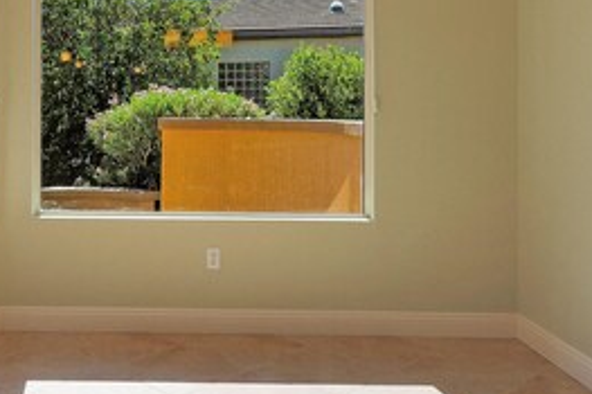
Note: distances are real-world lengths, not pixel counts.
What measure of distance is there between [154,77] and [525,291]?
2.25 m

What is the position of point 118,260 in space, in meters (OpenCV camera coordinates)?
(-0.95, 0.33, 3.54)

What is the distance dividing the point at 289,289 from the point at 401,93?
3.88 feet

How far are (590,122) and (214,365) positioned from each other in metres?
1.97

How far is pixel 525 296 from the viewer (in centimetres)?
377

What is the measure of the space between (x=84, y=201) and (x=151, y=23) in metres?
1.08

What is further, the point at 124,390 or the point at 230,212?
the point at 230,212

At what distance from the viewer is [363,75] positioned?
3687 mm

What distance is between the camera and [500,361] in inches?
139

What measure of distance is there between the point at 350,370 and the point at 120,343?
1.12 meters

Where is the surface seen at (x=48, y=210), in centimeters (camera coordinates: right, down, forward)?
(-135, 7, 353)

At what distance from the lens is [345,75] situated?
12.2ft

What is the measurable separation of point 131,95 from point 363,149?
132cm

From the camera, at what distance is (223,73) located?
3.75 metres

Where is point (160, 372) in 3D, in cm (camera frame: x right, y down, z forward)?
(-62, 78, 309)

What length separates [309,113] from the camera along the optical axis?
3.81 m

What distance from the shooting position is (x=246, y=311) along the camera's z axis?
366 cm

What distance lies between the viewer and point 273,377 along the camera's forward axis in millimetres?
3141

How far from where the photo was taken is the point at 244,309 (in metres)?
3.66
